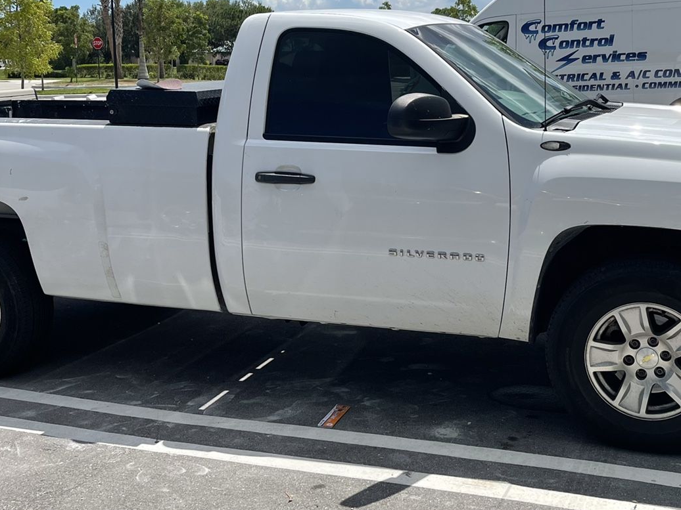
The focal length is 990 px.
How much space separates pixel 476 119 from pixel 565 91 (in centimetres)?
114

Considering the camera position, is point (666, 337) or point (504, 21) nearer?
point (666, 337)

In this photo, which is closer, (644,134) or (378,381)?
(644,134)

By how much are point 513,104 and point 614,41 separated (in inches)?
341

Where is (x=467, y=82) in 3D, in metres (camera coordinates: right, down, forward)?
(0.58, -0.78, 4.42)

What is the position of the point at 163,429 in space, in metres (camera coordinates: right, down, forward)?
(-0.84, 0.82, 4.77)

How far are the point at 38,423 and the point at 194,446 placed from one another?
88cm

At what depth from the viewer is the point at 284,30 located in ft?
15.5

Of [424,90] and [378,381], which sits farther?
[378,381]

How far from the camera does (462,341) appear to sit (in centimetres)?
589

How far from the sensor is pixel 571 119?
4636mm

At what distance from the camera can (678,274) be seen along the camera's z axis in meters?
4.06

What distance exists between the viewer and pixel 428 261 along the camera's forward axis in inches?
174

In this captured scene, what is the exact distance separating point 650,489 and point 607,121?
5.44ft

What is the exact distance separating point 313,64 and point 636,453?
7.52 feet

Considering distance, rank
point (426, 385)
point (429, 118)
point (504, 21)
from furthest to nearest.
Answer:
point (504, 21) → point (426, 385) → point (429, 118)

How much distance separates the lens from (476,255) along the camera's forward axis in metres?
4.35

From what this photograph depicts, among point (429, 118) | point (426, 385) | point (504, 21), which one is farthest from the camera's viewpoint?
point (504, 21)

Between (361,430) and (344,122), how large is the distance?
1.44 meters

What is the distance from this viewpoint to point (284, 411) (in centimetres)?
493

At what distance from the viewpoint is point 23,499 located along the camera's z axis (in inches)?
160

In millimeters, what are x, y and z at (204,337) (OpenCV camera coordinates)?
(-838, 504, 6177)

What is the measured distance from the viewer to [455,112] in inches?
172
